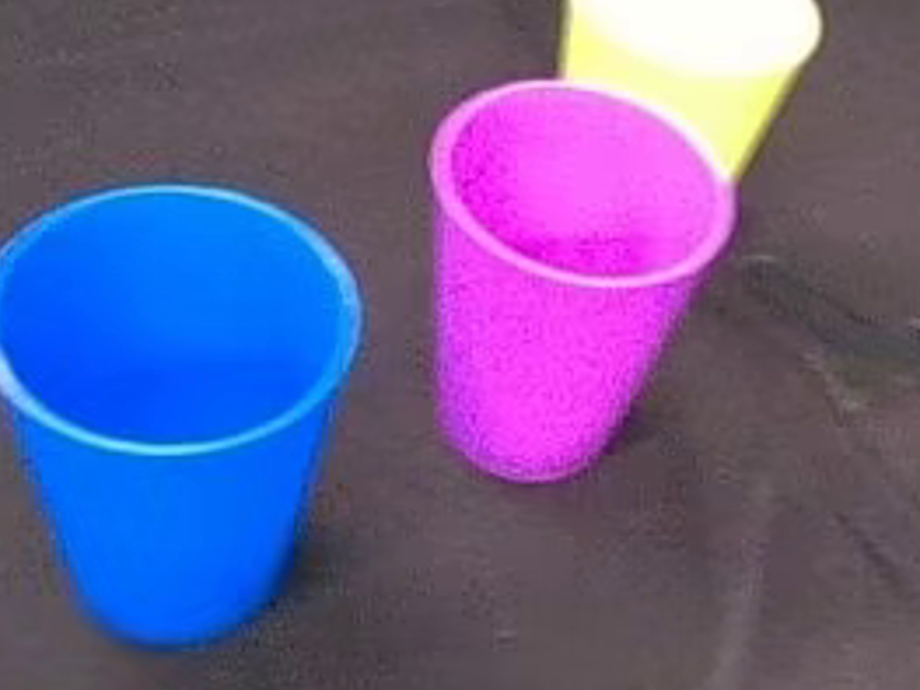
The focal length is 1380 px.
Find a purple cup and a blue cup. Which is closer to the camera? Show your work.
Purple cup: at (585, 211), depth ~ 33.8 cm
Blue cup: at (166, 330), depth ~ 28.6 cm
Comparison: 28.6 < 33.8
Closer to the camera: blue cup
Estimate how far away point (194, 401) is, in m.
0.301
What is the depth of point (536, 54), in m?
0.457
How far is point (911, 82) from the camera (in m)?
0.499
